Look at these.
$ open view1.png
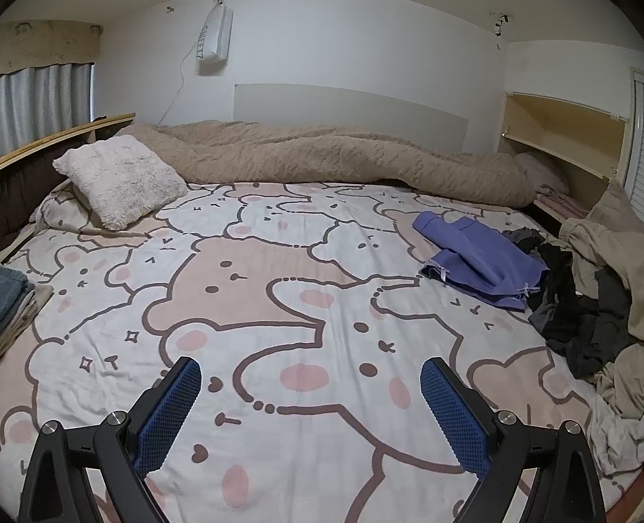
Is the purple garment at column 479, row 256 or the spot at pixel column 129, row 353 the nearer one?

the spot at pixel column 129, row 353

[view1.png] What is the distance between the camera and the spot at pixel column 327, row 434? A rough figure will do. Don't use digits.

twenty-six centimetres

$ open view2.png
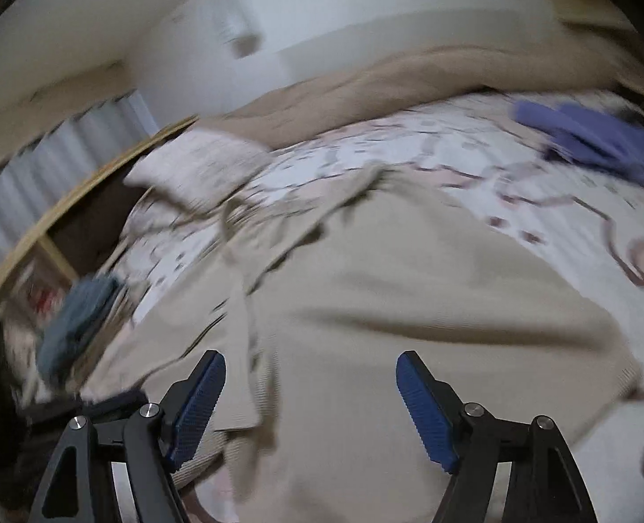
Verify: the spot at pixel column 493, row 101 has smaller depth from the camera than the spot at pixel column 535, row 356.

no

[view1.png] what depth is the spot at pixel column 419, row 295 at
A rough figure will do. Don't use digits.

fifty centimetres

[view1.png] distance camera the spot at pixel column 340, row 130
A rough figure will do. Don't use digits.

one hundred three centimetres

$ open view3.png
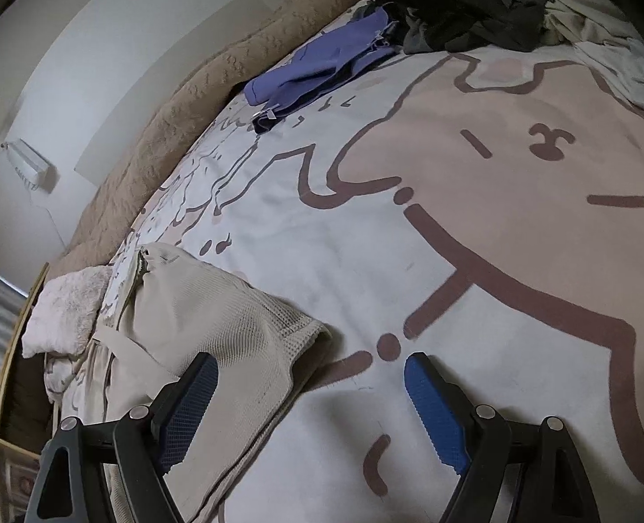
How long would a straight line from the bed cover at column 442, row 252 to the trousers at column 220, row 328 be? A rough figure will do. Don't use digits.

fifteen centimetres

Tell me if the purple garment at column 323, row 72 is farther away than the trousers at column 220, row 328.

yes

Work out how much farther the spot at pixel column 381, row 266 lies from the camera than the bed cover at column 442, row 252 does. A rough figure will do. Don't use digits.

two centimetres

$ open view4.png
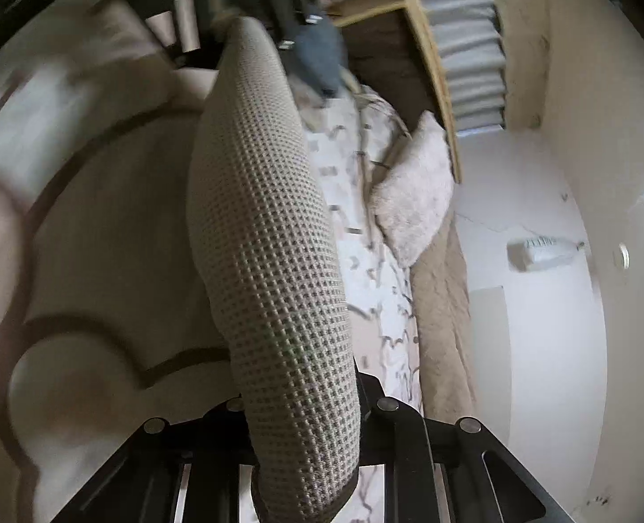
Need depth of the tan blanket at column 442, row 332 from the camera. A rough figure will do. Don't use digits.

ninety-three centimetres

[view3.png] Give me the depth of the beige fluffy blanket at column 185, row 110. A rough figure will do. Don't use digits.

seventy-six centimetres

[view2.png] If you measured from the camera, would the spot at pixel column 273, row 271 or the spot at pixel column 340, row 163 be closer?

the spot at pixel column 273, row 271

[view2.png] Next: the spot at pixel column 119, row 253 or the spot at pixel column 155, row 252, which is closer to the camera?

the spot at pixel column 155, row 252

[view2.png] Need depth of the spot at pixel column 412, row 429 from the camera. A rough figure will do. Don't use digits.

fifteen centimetres

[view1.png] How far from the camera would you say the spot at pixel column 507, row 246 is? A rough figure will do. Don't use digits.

sixty-six centimetres

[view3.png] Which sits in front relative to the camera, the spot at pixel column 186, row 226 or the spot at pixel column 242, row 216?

the spot at pixel column 242, row 216

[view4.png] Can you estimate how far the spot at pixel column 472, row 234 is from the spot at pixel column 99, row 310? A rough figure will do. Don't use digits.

one hundred forty-four centimetres

